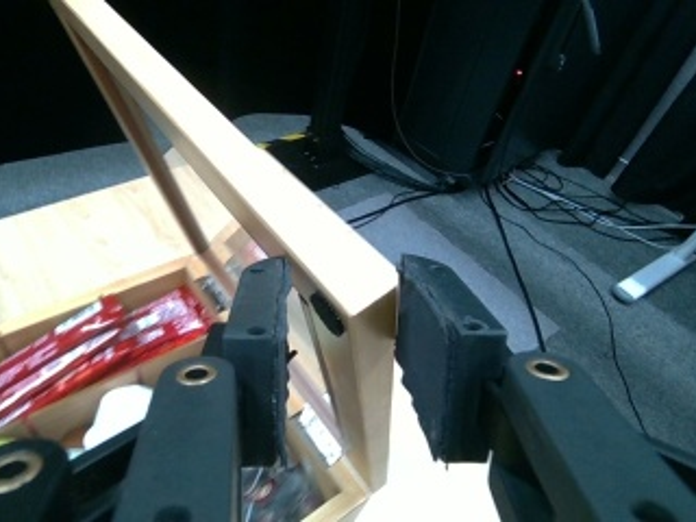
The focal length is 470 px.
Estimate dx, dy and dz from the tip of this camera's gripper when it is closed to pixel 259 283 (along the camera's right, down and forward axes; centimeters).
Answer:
(-1.5, -0.2, -2.3)

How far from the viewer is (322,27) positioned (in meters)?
1.54

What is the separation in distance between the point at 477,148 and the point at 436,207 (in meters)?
0.24

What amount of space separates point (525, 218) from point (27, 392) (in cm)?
171.9

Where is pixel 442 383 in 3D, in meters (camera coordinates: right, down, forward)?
(0.015, 0.019, 0.076)

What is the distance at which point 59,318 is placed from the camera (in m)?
0.32

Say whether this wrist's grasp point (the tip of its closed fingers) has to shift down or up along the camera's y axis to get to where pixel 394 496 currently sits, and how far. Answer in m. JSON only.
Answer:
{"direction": "down", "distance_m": 0.168}

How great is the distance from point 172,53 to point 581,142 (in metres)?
1.62

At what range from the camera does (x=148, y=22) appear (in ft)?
4.31

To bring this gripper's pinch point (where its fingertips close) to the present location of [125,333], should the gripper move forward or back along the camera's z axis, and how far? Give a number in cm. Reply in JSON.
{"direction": "forward", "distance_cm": 21.6}

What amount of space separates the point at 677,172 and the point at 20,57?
2219 millimetres

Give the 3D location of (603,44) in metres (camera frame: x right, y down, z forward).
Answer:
(0.865, -0.738, 1.688)

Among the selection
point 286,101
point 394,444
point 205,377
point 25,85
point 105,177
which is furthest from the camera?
point 286,101

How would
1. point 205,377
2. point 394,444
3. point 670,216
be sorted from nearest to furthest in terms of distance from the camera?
point 205,377 → point 394,444 → point 670,216

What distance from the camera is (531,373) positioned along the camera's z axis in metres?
0.07

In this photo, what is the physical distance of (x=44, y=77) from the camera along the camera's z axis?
1.31 metres

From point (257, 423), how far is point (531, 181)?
6.668 feet

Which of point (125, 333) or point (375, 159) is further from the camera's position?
point (375, 159)

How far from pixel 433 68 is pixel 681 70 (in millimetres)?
935

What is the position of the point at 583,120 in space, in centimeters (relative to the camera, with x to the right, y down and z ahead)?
(93.3, -55.9, 196.8)

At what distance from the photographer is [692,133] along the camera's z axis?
1.77m

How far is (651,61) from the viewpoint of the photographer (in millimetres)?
1746

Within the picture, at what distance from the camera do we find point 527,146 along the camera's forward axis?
71.94 inches

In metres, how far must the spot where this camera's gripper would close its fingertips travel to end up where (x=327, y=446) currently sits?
0.21

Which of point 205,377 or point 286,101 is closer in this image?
point 205,377

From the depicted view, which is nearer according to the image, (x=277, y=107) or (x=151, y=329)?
(x=151, y=329)

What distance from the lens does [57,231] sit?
0.46 meters
